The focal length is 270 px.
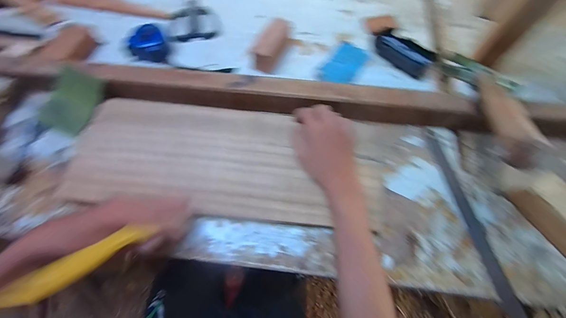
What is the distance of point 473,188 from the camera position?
14.93 inches

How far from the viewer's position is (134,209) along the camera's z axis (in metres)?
0.323

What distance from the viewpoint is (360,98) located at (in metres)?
0.388

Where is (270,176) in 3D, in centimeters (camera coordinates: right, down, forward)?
(-1.7, 2.5, 37.5)

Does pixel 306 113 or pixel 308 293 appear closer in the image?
pixel 306 113

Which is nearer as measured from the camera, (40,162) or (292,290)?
(40,162)

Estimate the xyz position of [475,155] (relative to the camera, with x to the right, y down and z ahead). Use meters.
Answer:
(0.285, -0.005, 0.399)

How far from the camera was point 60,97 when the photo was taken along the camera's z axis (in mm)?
424

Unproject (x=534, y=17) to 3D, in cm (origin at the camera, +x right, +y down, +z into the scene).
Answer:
(34.9, -19.7, 37.4)

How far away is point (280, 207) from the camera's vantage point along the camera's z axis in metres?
0.362

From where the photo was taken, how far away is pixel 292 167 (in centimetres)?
37.5

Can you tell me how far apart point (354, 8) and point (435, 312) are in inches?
40.75

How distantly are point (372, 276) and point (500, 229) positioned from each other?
19.3 cm

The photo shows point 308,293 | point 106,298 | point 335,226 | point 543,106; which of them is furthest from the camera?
point 106,298

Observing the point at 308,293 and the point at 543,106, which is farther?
the point at 308,293

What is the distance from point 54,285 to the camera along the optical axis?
216 millimetres

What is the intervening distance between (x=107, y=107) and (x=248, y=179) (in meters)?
0.258

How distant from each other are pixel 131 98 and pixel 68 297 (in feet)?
3.207

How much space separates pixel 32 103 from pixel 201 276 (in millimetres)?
416

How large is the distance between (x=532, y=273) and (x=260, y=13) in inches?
23.16

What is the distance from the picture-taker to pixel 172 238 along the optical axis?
343mm

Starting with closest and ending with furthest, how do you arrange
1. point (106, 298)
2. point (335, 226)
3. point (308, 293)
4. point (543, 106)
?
1. point (335, 226)
2. point (543, 106)
3. point (308, 293)
4. point (106, 298)

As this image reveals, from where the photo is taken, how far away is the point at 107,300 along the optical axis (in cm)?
100.7
